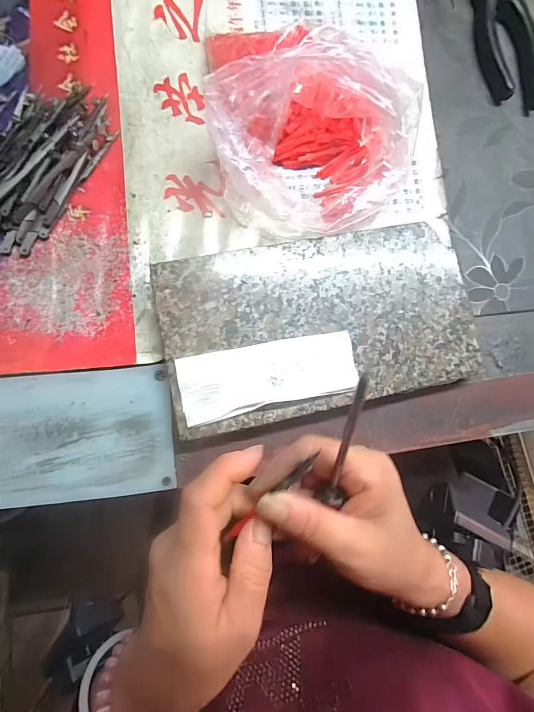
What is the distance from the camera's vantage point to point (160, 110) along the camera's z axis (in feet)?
1.010

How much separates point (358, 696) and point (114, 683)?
14.9 cm

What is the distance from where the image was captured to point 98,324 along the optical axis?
28.0cm

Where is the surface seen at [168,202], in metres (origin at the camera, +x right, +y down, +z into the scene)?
(-0.081, -0.126, 0.299)

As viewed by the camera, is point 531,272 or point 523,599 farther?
point 531,272

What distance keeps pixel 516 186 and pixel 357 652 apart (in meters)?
0.410

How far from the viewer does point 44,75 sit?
29.7 centimetres

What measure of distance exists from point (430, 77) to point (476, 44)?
6.7cm

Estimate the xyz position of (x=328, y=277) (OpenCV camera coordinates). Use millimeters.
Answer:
(47, -60, 282)

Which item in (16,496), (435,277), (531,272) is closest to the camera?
(16,496)

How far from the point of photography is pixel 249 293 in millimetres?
273

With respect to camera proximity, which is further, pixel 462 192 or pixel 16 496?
pixel 462 192

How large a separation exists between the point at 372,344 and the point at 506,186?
21.3cm

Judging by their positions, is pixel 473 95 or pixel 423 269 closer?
pixel 423 269

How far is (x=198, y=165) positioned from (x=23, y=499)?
0.293 meters

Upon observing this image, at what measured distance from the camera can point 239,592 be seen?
0.181 metres

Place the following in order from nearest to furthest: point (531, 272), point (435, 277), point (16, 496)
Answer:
point (16, 496), point (435, 277), point (531, 272)

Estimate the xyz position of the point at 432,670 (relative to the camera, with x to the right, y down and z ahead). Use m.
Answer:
(0.105, 0.200, 0.223)

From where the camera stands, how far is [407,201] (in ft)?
1.060

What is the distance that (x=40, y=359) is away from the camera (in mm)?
272

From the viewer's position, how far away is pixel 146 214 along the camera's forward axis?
0.966 feet

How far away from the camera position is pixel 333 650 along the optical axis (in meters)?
0.249

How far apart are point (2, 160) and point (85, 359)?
0.512 ft
